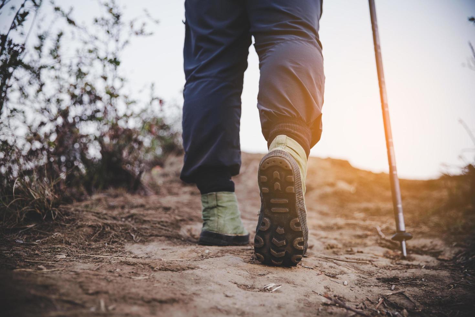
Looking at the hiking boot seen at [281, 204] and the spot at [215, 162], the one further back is the spot at [215, 162].
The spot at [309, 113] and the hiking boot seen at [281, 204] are 21.7 centimeters apart.
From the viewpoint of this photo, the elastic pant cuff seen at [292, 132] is 81.7 centimeters away.
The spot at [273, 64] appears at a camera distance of 82.4 centimeters.
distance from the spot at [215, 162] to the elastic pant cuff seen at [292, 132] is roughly 24.4 centimeters
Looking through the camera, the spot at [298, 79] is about 80.5 centimeters away.
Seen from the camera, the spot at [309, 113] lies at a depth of 82.5 centimeters.
